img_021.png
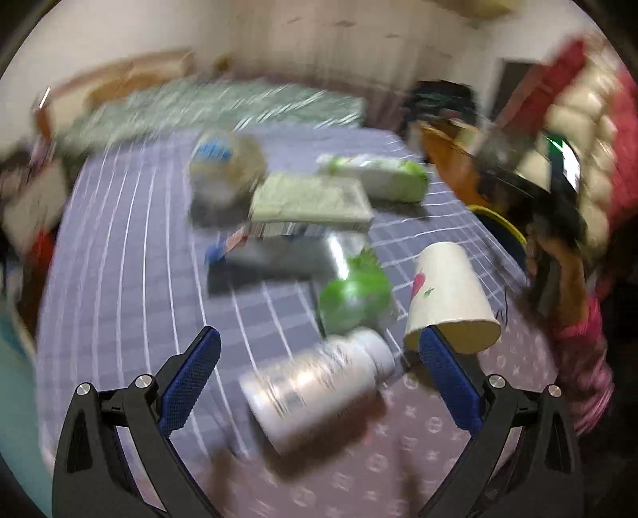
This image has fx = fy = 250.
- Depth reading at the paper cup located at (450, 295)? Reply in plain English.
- The camera is separated from the paper cup located at (450, 295) by 157 millimeters.
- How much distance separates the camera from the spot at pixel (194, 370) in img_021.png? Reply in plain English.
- The distance from the camera to the spot at pixel (194, 370) in img_021.png is 80 millimeters.
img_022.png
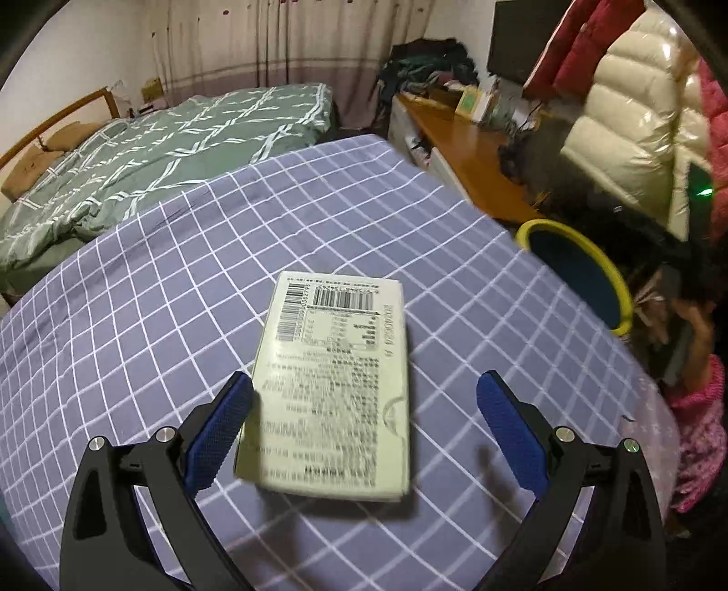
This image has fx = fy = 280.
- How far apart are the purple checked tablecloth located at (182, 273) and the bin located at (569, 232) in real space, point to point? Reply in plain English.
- Measured in 3D, the distance from the purple checked tablecloth located at (182, 273) to the bin located at (569, 232) is 571 millimeters.
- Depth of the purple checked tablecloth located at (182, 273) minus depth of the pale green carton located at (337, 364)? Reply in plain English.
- The camera's distance to the purple checked tablecloth located at (182, 273) is greater than its distance to the pale green carton located at (337, 364) by 66 millimeters.
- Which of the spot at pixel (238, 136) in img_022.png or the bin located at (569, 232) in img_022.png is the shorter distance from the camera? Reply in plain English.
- Of the two, the spot at pixel (238, 136) in img_022.png and the bin located at (569, 232) in img_022.png, the one nearest the camera is the bin located at (569, 232) in img_022.png.
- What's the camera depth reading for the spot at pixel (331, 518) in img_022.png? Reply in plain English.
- The depth of the spot at pixel (331, 518) in img_022.png is 109 millimeters.
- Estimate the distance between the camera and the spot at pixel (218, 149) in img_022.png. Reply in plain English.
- From the lens, the spot at pixel (218, 149) in img_022.png is about 737 millimeters away.
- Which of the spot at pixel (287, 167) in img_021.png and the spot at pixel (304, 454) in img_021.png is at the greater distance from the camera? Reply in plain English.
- Ranking the spot at pixel (287, 167) in img_021.png and the spot at pixel (304, 454) in img_021.png by depth, the farther comes out as the spot at pixel (287, 167) in img_021.png.
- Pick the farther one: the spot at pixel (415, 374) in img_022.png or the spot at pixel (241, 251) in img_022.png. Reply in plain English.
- Seen from the camera, of the spot at pixel (415, 374) in img_022.png and the spot at pixel (241, 251) in img_022.png the further one is the spot at pixel (241, 251) in img_022.png.
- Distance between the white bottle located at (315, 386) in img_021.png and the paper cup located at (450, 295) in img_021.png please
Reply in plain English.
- A straight line from the white bottle located at (315, 386) in img_021.png to the paper cup located at (450, 295) in img_021.png would be 114 millimeters long.
